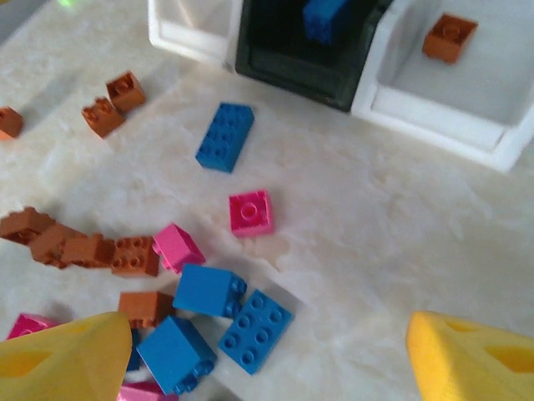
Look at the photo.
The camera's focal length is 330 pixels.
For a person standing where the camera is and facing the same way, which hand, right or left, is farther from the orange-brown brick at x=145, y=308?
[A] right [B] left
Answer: A
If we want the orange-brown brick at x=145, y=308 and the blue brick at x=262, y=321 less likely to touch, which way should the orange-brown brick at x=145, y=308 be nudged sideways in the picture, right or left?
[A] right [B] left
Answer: B
